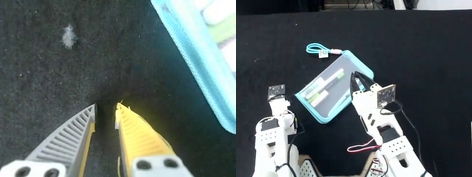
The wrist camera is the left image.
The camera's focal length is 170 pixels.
Determine whether the spot at (72, 156) or the pouch @ (195, 59) is closer to the camera.
1: the spot at (72, 156)
2: the pouch @ (195, 59)
1
Depth to the spot at (53, 95), please.
1: 114mm
2: 63mm
1
Relative to the camera, is the spot at (213, 18) farther off than the spot at (135, 113)?
1: Yes
2: No
2
